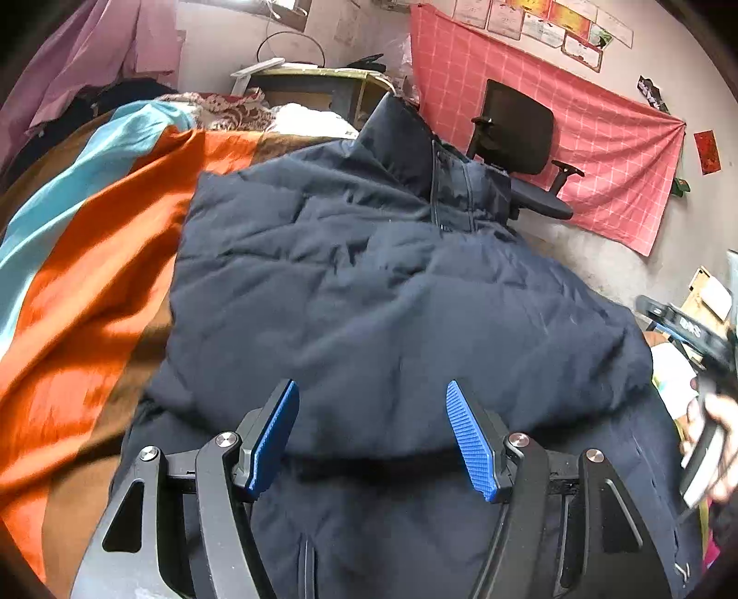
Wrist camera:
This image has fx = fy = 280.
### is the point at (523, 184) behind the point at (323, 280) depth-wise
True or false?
True.

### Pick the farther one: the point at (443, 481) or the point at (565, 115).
The more distant is the point at (565, 115).

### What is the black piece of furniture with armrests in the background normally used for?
Sitting on

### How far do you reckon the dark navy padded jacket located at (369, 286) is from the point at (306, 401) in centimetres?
Just about 7.6 cm.

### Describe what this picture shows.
A dark navy padded jacket is spread out in front of a gripper with blue-padded fingers, with a striped orange, brown and light blue cloth to the left, and a black office chair and a reddish-pink checked cloth on the wall behind.

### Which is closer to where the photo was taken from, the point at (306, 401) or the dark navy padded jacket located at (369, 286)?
That would be the point at (306, 401).

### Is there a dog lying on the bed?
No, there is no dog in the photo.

